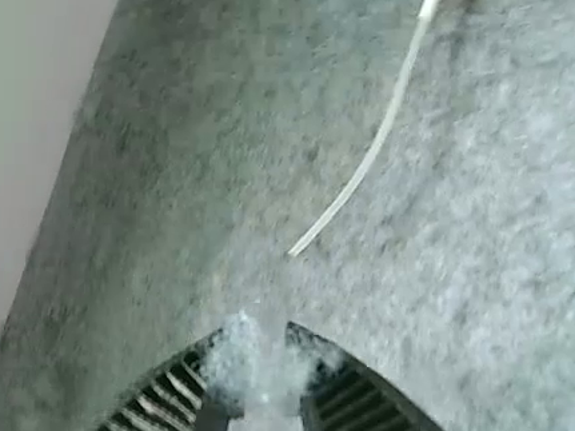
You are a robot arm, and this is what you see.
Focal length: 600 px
Prompt: How far back is point (58, 31) relative to point (259, 302), as seen by the camera? A rough figure will do.
Response: 106 mm

Prompt: How far into the scene is point (336, 194), counting from the camera? A rough figure will do.
Response: 235 mm

Prompt: Quick check: how far is point (474, 132) from point (336, 194)? A rough figure will do.
Response: 55 mm

Prompt: which one is more distant point (474, 132) or point (255, 191)
Response: point (255, 191)

